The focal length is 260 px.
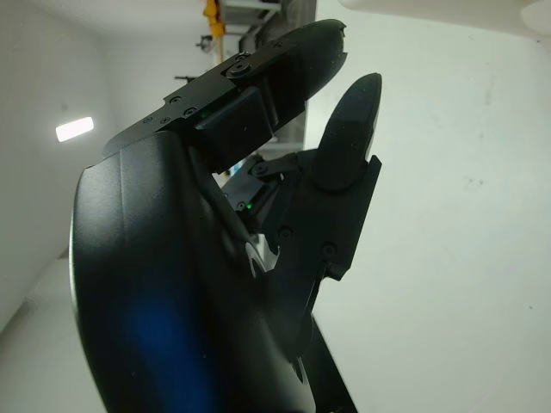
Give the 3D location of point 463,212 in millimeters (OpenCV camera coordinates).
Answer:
(186, 12, 243)

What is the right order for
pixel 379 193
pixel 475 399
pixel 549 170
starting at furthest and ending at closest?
pixel 379 193
pixel 475 399
pixel 549 170

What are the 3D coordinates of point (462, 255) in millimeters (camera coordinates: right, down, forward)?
(189, 54, 247)

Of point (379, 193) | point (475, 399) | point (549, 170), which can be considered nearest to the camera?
point (549, 170)

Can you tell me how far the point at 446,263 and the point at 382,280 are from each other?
0.396ft

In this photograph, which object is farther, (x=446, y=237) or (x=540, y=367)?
(x=446, y=237)

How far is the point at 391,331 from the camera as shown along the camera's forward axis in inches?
14.27

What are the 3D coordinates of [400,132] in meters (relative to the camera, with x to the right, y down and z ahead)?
(0.163, -0.083, 0.315)

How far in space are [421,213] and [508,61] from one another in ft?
0.524

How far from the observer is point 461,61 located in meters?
0.233

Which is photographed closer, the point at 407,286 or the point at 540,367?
the point at 540,367

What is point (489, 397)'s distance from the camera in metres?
0.226

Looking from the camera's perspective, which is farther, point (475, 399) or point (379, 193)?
point (379, 193)

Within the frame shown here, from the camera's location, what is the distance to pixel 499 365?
0.217 meters

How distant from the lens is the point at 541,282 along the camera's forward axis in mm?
184

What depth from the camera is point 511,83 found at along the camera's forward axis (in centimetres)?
19.5

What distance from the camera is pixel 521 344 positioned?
7.85 inches

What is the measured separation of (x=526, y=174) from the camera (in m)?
0.190

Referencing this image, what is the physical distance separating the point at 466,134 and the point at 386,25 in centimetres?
19.1

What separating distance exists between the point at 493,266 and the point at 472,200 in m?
0.059

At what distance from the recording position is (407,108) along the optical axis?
0.303 metres

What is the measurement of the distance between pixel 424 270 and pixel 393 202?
90mm

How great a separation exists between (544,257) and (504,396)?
0.436ft
